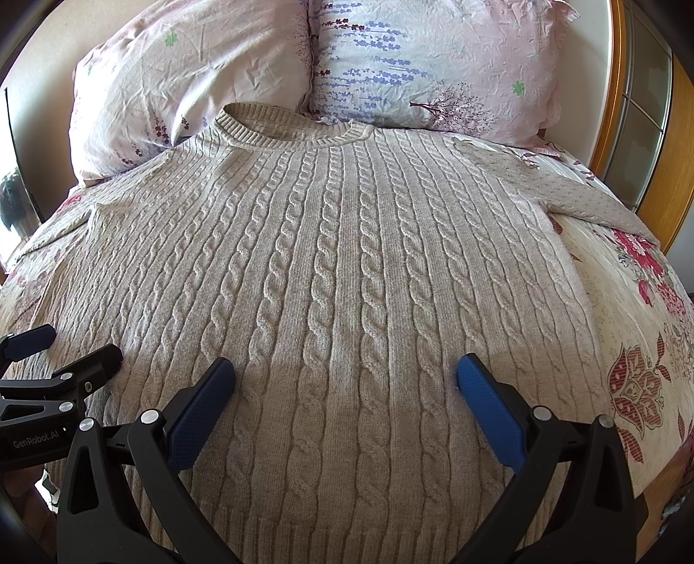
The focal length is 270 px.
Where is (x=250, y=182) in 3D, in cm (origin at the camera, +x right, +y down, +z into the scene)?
(-9.2, -9.5, 23.3)

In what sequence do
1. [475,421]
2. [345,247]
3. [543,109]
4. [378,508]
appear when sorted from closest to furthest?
[378,508], [475,421], [345,247], [543,109]

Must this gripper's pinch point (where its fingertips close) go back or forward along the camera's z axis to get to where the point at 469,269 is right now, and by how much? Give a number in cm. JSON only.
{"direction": "forward", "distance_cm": 2.0}

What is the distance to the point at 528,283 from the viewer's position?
14.0 centimetres

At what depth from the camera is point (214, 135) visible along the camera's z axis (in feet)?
1.006

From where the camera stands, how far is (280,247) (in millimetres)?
162

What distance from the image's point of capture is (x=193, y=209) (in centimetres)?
20.4

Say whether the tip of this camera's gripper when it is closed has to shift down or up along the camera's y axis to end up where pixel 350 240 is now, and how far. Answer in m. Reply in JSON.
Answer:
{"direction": "up", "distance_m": 0.062}

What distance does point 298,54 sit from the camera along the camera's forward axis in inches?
10.67

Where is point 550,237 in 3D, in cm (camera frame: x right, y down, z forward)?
(15.6, -3.4, 16.0)

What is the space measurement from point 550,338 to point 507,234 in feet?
0.287

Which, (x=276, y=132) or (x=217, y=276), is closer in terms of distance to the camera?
(x=217, y=276)

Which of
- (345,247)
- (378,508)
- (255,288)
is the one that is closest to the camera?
(378,508)

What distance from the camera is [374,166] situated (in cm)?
25.1

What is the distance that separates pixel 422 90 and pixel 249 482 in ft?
1.414

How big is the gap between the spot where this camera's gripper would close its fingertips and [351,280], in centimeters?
4.0

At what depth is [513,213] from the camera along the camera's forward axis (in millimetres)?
188

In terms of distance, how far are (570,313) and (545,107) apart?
0.397 metres

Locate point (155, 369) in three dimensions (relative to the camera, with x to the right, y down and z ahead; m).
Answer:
(-0.095, 0.044, 0.103)

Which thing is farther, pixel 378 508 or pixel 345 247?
pixel 345 247

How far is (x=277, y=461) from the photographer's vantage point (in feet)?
0.269

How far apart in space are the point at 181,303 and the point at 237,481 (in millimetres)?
101

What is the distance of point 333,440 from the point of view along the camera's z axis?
8.9cm

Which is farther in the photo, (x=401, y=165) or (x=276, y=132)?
(x=276, y=132)

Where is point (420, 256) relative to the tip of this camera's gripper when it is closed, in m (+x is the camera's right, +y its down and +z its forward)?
(0.043, -0.052, 0.027)

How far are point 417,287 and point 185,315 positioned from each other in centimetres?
12.8
